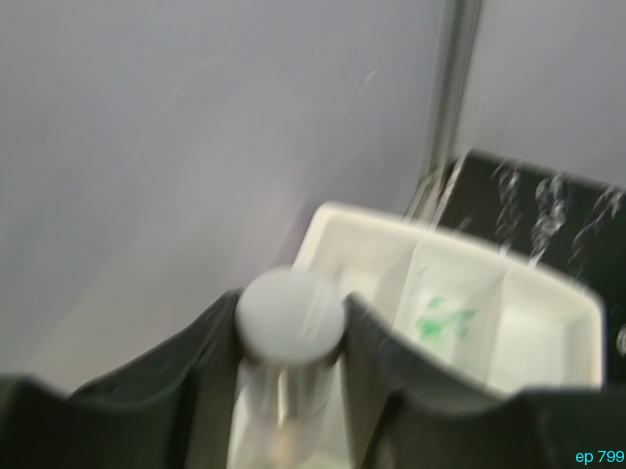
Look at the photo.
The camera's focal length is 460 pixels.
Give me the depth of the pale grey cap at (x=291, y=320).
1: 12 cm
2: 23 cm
1: 12 cm

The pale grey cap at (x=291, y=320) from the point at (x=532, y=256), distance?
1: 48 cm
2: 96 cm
1: 48 cm

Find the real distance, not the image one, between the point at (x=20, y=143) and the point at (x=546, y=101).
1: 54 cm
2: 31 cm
1: 54 cm

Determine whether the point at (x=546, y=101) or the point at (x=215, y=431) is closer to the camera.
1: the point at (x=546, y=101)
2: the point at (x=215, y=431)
2: the point at (x=215, y=431)

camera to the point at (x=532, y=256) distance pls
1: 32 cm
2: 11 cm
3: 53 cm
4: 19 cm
3: 53 cm

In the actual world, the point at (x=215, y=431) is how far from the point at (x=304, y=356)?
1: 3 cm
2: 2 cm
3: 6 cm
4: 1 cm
1: 3 cm

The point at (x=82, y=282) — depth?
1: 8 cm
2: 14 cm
2: 14 cm

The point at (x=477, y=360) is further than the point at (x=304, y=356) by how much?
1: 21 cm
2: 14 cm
2: 14 cm

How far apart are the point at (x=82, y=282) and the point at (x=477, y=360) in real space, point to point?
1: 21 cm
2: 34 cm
1: 21 cm

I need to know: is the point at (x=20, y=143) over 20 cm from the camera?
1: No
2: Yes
1: No

